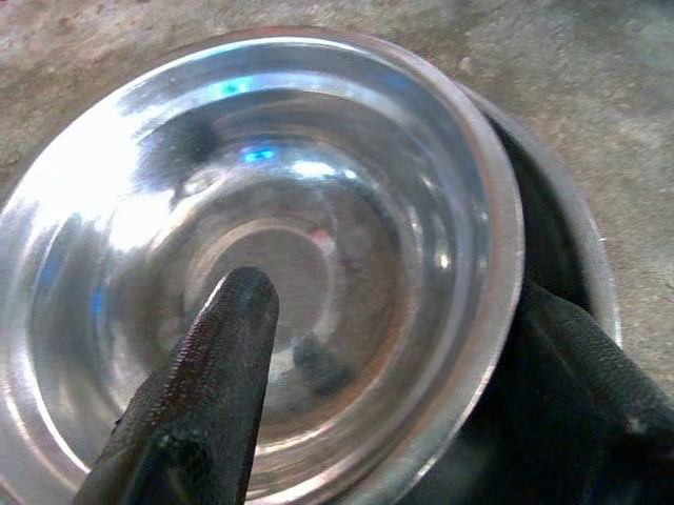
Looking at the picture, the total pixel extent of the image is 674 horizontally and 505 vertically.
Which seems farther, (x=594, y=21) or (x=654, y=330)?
(x=594, y=21)

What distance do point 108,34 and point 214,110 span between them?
0.141 metres

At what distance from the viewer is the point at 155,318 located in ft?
0.476

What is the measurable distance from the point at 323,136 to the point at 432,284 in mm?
62

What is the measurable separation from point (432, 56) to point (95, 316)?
0.164 m

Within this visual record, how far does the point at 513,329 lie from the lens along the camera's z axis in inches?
3.09

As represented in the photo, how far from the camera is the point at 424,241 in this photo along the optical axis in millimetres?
122

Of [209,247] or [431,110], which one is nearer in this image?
[431,110]

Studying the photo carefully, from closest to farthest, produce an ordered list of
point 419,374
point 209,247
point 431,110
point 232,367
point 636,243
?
point 232,367, point 419,374, point 431,110, point 636,243, point 209,247

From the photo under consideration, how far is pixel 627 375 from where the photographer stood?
6.2 centimetres

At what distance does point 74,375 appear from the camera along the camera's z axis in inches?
4.91

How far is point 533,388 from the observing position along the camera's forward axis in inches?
2.85

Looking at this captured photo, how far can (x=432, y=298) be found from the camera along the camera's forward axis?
114 millimetres

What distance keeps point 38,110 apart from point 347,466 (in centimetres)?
23.0

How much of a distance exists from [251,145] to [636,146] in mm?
133

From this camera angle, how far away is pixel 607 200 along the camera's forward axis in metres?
0.139

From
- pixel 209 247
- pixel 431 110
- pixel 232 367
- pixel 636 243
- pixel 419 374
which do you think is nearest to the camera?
pixel 232 367

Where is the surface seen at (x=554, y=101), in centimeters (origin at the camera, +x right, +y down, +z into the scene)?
(8.2, -5.5, 16.1)

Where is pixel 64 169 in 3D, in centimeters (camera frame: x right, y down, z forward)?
(-8.7, -2.4, 13.6)

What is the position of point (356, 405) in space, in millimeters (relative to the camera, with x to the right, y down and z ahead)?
(5, 43, 114)

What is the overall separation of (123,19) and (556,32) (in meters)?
0.221

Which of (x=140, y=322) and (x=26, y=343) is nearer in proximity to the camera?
(x=26, y=343)

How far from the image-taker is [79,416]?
0.117 metres
